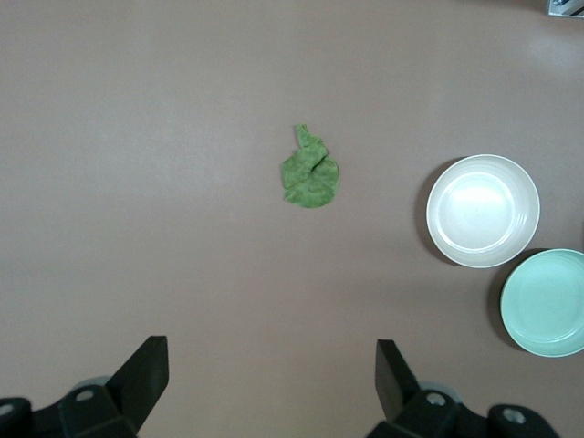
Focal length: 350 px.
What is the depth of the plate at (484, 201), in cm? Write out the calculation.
Actual span ≈ 19.6 cm
Edges: (429, 229), (536, 193)
Span in the image = √((536 - 429)² + (229 - 193)²) = 113 px
Distance from the camera = focal length × actual span / span in the image = 350 × 19.6 / 113 = 60.7 cm
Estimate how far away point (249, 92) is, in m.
0.61
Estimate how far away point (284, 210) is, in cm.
63.4
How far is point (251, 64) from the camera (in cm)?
61.1
